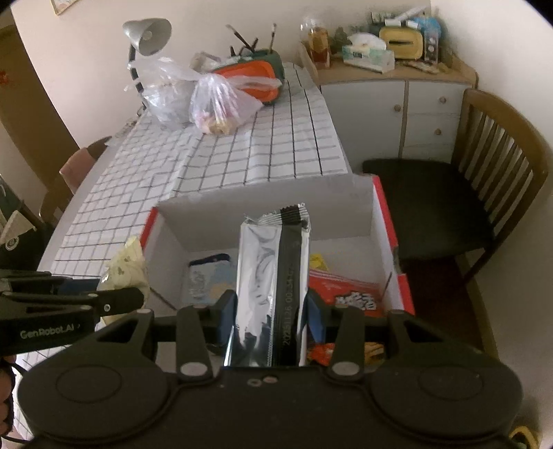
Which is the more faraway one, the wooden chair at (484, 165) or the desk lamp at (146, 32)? The wooden chair
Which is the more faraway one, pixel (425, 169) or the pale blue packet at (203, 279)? Pixel (425, 169)
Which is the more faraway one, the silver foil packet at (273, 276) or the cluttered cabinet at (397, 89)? The cluttered cabinet
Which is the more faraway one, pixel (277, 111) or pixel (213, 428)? Pixel (277, 111)
